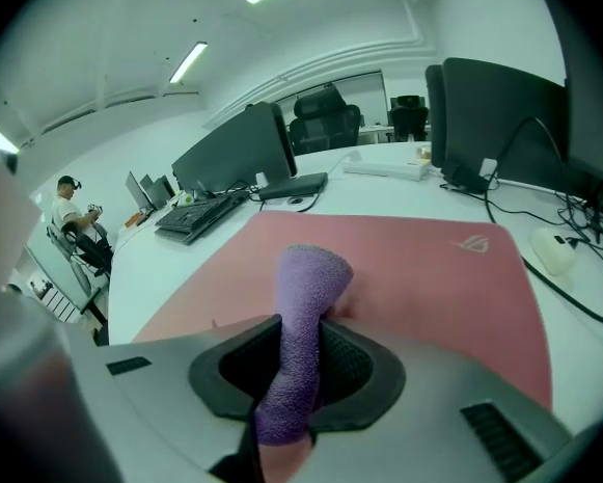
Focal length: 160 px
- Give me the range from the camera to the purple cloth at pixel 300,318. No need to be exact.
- 0.09 m
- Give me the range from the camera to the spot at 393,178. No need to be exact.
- 0.32 m
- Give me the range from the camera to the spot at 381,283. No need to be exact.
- 0.14 m
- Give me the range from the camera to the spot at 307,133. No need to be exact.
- 0.97 m
